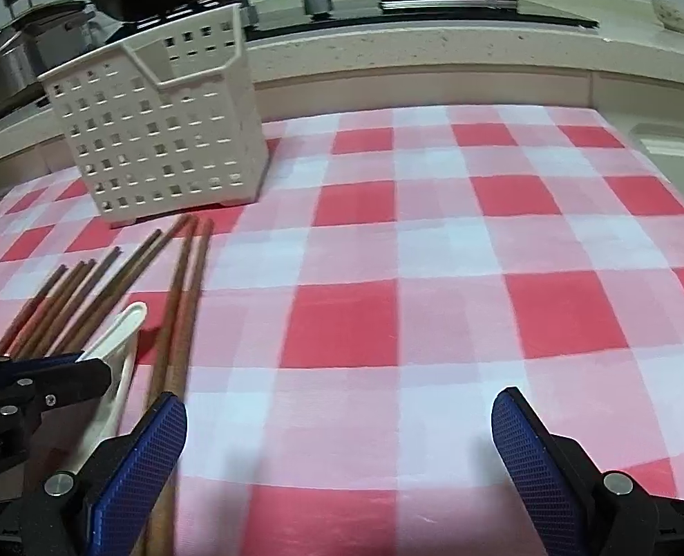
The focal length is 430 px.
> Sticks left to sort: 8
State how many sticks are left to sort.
There are 8 sticks left to sort.
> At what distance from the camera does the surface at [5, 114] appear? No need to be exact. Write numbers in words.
sixty-seven centimetres
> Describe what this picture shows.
A gripper with blue-padded fingers is held over a red and white checked tablecloth, with several thin brown sticks and a white utensil at the left and a pale perforated basket behind them.
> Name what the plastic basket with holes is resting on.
The basket is resting on a red and white checked tablecloth.
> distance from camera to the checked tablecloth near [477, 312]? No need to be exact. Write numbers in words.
twenty centimetres
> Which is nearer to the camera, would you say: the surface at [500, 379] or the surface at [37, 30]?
the surface at [500, 379]
